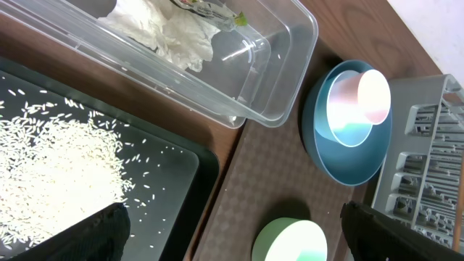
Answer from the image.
the pink cup near x=359, y=98 width, estimated (mm) ... 90
farthest of the mint-green bowl near x=291, y=239 and the pink cup near x=359, y=98 ... mint-green bowl
